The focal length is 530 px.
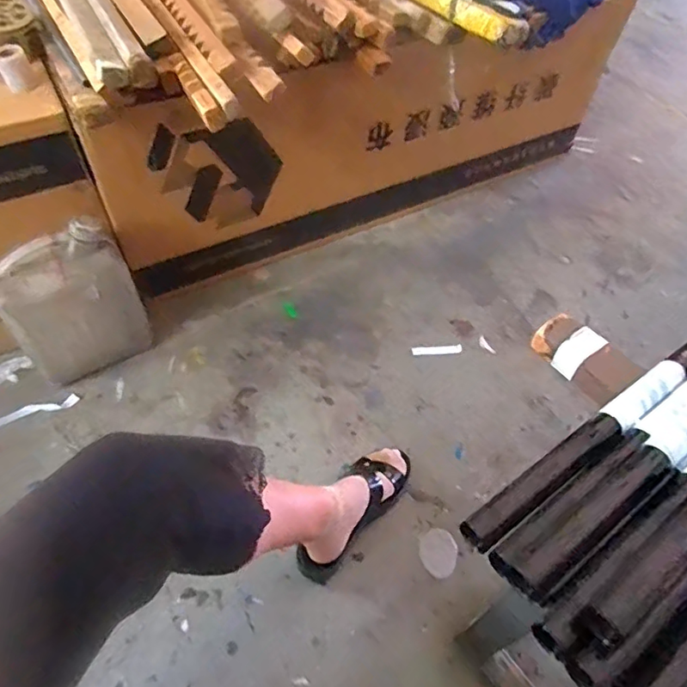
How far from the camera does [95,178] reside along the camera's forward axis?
0.828 m

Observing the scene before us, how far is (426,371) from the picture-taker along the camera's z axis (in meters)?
1.008

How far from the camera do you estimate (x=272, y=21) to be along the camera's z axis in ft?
2.512

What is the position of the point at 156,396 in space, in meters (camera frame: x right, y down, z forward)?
(-0.340, 0.097, 0.958)

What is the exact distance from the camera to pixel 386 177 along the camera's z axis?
116.6 cm

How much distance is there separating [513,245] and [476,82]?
37.6 cm

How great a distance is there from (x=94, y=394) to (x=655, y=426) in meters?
0.892

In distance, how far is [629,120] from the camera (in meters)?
1.517

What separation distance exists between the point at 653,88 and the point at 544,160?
581mm

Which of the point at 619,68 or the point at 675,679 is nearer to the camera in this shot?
the point at 675,679

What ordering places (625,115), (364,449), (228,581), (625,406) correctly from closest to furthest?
1. (625,406)
2. (228,581)
3. (364,449)
4. (625,115)

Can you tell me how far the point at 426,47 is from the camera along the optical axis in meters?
0.921

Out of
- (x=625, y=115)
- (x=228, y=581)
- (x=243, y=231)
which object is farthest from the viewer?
(x=625, y=115)

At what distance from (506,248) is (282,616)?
2.991ft

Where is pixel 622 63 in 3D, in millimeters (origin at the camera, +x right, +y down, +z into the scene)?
(898, -905, 1694)

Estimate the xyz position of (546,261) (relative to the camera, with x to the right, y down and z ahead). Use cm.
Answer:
(46.4, -18.8, 121.4)

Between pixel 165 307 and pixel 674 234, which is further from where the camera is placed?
pixel 674 234

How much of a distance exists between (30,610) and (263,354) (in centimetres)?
66.4

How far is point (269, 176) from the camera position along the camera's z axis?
995 mm

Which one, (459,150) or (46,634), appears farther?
(459,150)

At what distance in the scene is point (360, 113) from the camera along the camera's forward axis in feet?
3.215

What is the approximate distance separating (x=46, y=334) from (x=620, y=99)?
65.21 inches

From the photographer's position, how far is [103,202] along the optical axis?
0.867 meters
